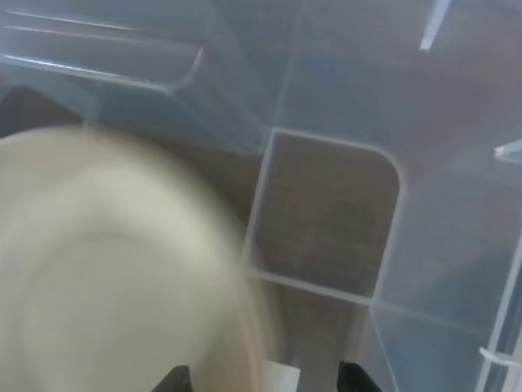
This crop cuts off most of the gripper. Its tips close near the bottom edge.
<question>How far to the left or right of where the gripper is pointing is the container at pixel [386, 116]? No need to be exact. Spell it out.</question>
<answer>Right by six centimetres</answer>
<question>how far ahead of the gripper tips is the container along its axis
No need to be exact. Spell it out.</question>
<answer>Fifteen centimetres</answer>
